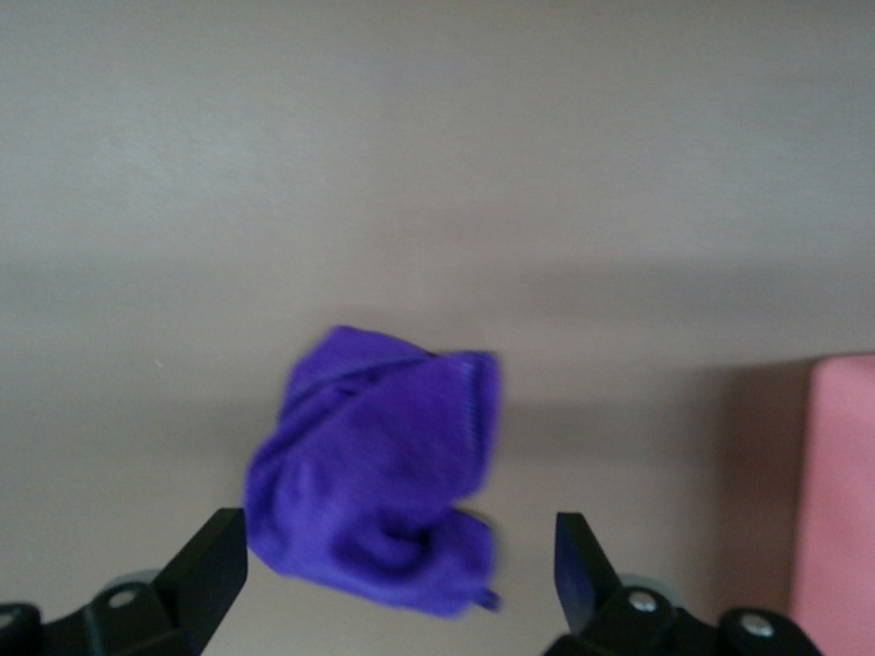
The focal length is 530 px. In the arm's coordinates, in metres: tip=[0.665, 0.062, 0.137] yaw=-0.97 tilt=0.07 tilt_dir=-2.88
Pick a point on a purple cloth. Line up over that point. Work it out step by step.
Purple cloth: at (384, 436)
Where the gripper would land: (424, 398)
Error right in the image ≈ -0.020 m
Error up in the image ≈ -0.017 m
Image right, in the arm's axes = (cos(yaw), sin(yaw)) = (cos(-0.97), sin(-0.97)) = (0.565, -0.825)
Image up, in the arm's axes = (-sin(yaw), cos(yaw)) = (0.825, 0.565)
Move = error right * image right + error up * image up = -0.020 * (0.565, -0.825) + (-0.017) * (0.825, 0.565) = (-0.025, 0.007) m
Target = tip + move = (0.665, 0.062) + (-0.025, 0.007) = (0.640, 0.069) m
Distance to move = sqrt((-0.025)^2 + 0.007^2) = 0.026 m
Lined up before the move (within 0.02 m)? 0.026 >= 0.02, so no
